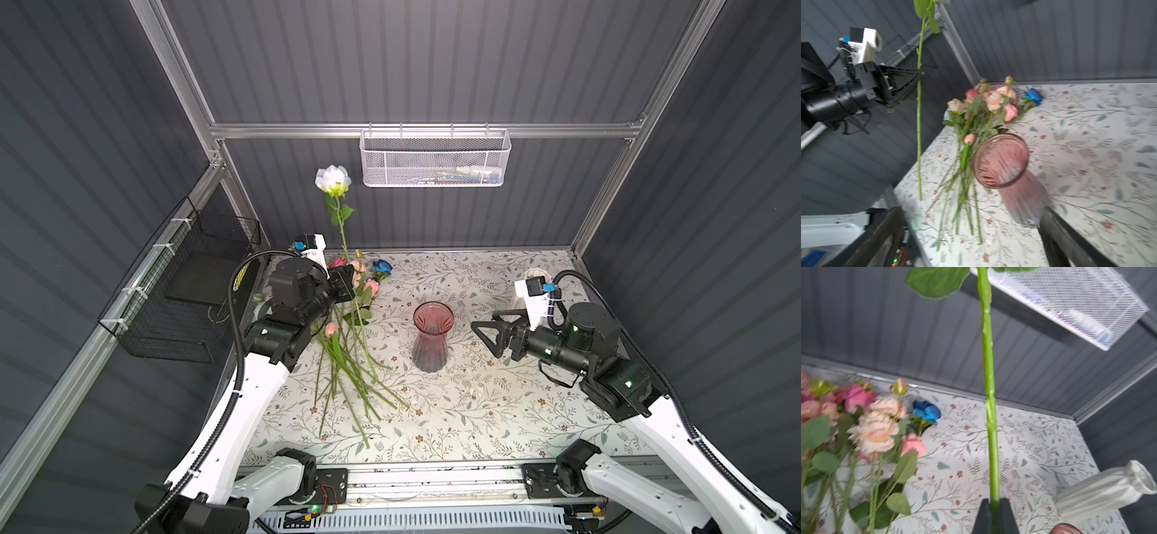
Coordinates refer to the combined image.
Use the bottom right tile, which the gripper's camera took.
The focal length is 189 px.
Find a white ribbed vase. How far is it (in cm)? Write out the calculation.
Pixel: (1106, 491)
Opposite edges: (1058, 512), (1150, 473)
Span in pixels = √((1150 − 1058)² + (512 − 473)²) = 100 px
Actual span ≈ 25.0 cm
Depth = focal length × actual span ÷ span in pixels = 189 × 25.0 ÷ 100 = 47.2 cm
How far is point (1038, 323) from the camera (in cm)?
52.3
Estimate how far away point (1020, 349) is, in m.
0.575
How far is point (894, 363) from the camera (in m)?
0.530
